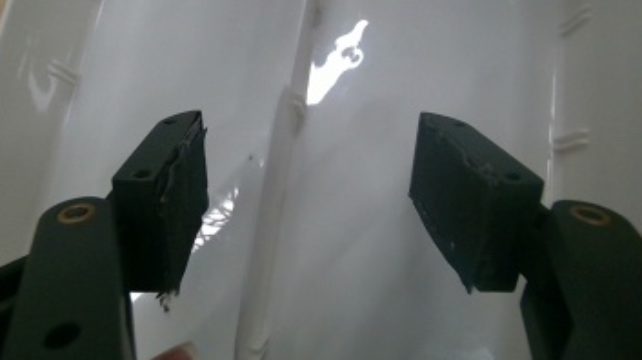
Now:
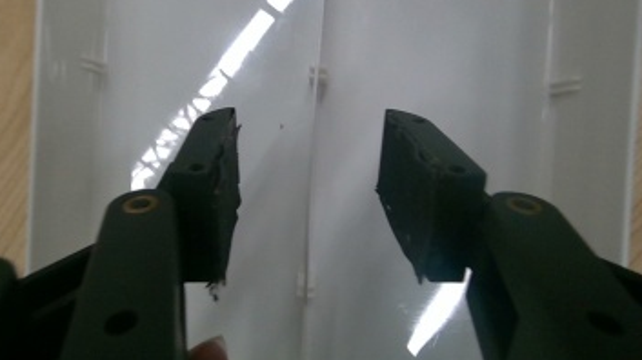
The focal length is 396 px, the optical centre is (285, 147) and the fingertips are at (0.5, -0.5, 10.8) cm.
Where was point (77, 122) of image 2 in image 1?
[34, 127]
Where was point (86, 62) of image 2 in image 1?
[59, 71]
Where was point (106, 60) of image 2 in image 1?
[81, 72]
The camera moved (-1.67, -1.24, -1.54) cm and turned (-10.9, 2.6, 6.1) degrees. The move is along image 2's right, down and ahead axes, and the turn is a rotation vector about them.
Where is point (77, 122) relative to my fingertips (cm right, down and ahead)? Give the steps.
Same point in image 1: (34, 127)
Lens distortion: small
Corrected for the turn = (34, 127) rotated by (10.9, -2.6, -6.1) degrees = (-3, 78)
Disparity in x = -3 - 77 = -80 px
Pixels from centre = -3 - 285 = -288 px
Depth = (focal length * move right - pixels from centre * move ahead) / disparity = (396 * (-1.67) - (-288) * (-1.54)) / (-80) = (-661.32 - 443.52) / (-80) = -1104.84 / (-80) = 13.8 cm
Right of the camera = (x - centre x) * depth / focal length = (77 - 285) * 13.8 / 396 = -7.2 cm
Down from the camera = (y - centre y) * depth / focal length = (122 - 147) * 13.8 / 396 = -0.9 cm
From the fingertips = (right, down, depth) - fingertips = (-7.2, -0.9, 13.8) - (0.5, -0.5, 10.8) = (-7.7, -0.4, 3.0) cm
Is that point where the fingertips would close? no
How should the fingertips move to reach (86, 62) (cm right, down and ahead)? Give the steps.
Same point in image 1: (59, 71)
Lens distortion: small
Corrected for the turn = (59, 71) rotated by (10.9, -2.6, -6.1) degrees = (10, 14)
Disparity in x = 10 - 86 = -76 px
Pixels from centre = 10 - 285 = -275 px
Depth = (focal length * move right - pixels from centre * move ahead) / disparity = (396 * (-1.67) - (-275) * (-1.54)) / (-76) = (-661.32 - 423.5) / (-76) = -1084.82 / (-76) = 14.3 cm
Right of the camera = (x - centre x) * depth / focal length = (86 - 285) * 14.3 / 396 = -7.2 cm
Down from the camera = (y - centre y) * depth / focal length = (62 - 147) * 14.3 / 396 = -3.1 cm
From the fingertips = (right, down, depth) - fingertips = (-7.2, -3.1, 14.3) - (0.5, -0.5, 10.8) = (-7.7, -2.6, 3.5) cm
Is that point where the fingertips would close? no
